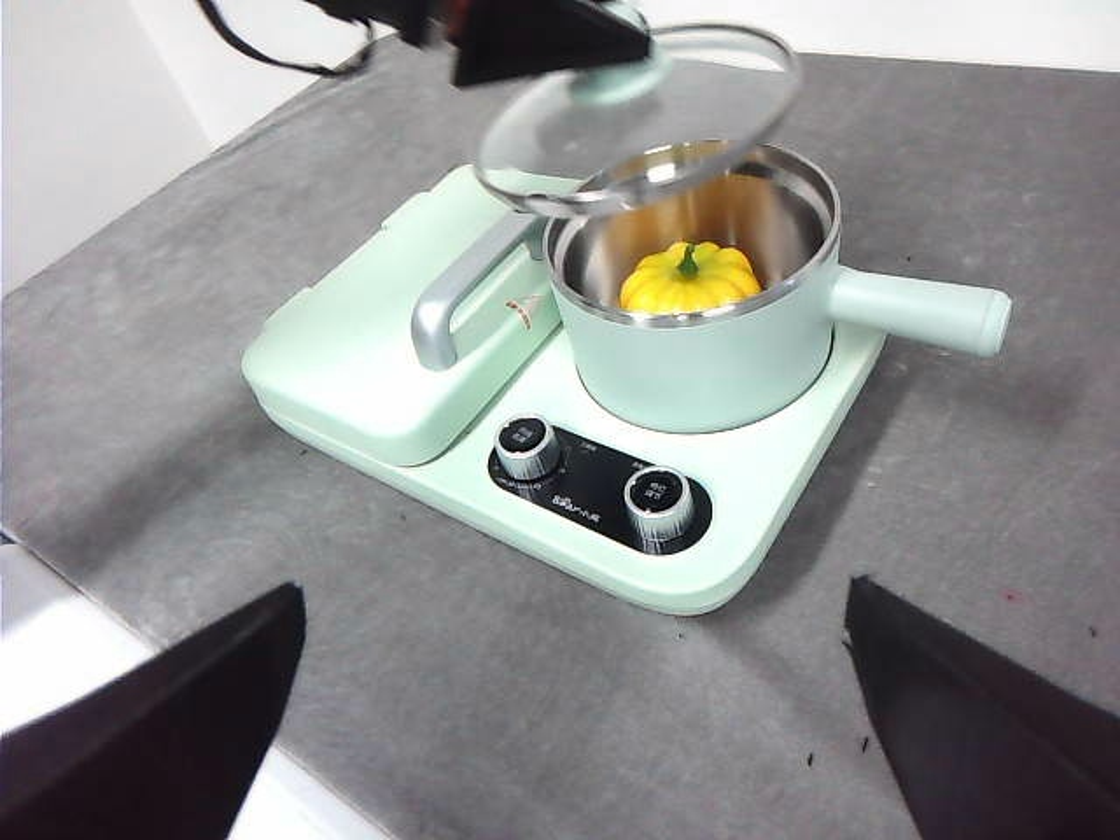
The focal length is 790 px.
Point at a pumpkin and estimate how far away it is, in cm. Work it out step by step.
Position in the image: (686, 279)
Opposite edges: (629, 277), (755, 277)
Apparent size = 755 - 629 = 126 px
True size ≈ 7.1 cm
Depth = focal length × true size / apparent size = 790 × 7.1 / 126 = 44.5 cm
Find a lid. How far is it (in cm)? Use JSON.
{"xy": [713, 79], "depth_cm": 39.6}
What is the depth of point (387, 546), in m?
0.497
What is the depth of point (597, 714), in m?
0.398
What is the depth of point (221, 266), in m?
0.766
